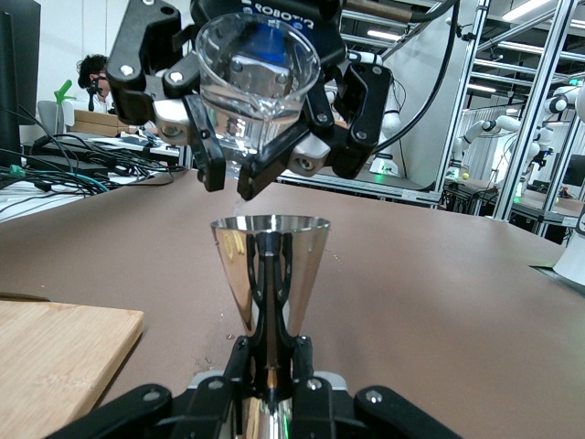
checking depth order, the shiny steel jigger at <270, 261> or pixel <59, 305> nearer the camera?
Closer: the shiny steel jigger at <270, 261>

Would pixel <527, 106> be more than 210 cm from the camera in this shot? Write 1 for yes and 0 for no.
0

